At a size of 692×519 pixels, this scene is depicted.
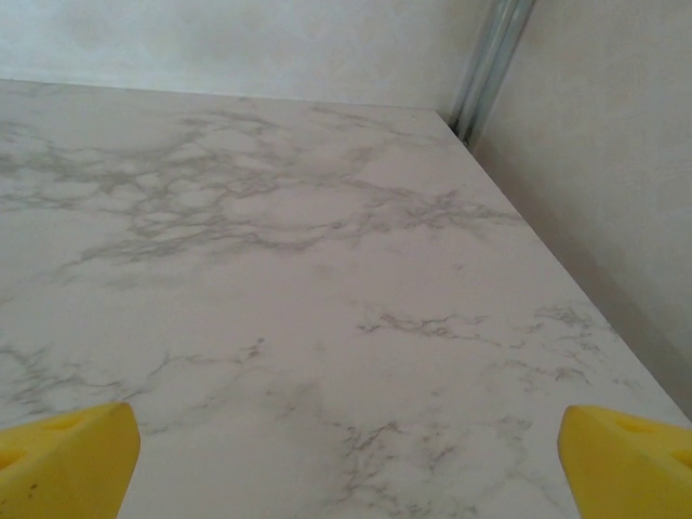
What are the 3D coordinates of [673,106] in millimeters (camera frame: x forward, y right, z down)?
(330, 256, -122)

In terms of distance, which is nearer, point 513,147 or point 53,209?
point 53,209

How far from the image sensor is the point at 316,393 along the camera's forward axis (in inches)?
9.58

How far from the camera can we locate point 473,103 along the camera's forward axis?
551mm

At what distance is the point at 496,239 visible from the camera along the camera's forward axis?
385 millimetres

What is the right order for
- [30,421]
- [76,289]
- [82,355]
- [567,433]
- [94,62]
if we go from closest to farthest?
[567,433] → [30,421] → [82,355] → [76,289] → [94,62]

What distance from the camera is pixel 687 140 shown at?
1.052 ft

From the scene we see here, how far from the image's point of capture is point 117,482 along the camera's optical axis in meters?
0.09

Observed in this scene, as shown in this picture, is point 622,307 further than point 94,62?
No

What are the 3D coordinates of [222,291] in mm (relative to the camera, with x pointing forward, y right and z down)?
(284, -82, 19)

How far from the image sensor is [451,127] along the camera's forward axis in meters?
0.58

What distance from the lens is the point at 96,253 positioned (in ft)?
0.94

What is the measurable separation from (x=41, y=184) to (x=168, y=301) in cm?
15.9

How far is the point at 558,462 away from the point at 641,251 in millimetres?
216

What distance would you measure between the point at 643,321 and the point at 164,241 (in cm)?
39.1

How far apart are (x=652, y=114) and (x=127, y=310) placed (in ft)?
1.39

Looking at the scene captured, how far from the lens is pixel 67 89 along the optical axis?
0.44m

